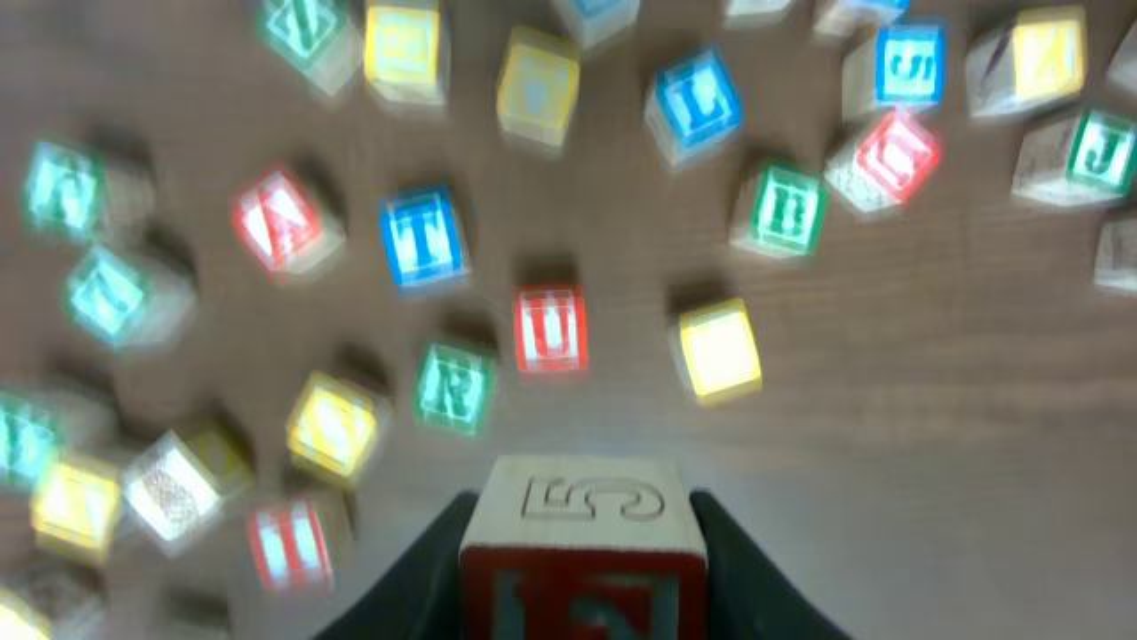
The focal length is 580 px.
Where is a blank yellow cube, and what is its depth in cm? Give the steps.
Position in the image: (77, 500)
Endpoints: (36, 494), (117, 518)
Apparent size = sqrt((117 - 36)**2 + (518 - 494)**2) = 84 px
True size ~ 3.4 cm
Distance = focal length * true size / apparent size = 580 * 3.4 / 84 = 23.5 cm
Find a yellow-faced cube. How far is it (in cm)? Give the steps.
Position in the image: (539, 86)
Endpoints: (502, 78), (576, 96)
Apparent size = sqrt((576 - 502)**2 + (96 - 78)**2) = 76 px
True size ~ 3.2 cm
Distance = focal length * true size / apparent size = 580 * 3.2 / 76 = 24.4 cm
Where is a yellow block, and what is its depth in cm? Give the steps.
Position in the image: (1049, 36)
Endpoints: (1015, 55), (1084, 52)
Apparent size = sqrt((1084 - 1015)**2 + (55 - 52)**2) = 69 px
True size ~ 3.1 cm
Distance = focal length * true size / apparent size = 580 * 3.1 / 69 = 26.1 cm
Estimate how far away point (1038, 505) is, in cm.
28.8
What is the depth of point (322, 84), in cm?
25.4
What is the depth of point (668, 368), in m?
0.28
